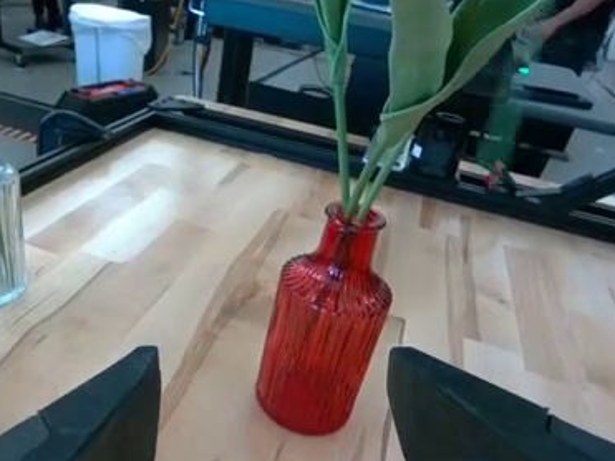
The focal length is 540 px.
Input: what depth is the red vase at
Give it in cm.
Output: 26.2cm.
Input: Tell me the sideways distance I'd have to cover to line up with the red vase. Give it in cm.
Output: 4.0cm right.
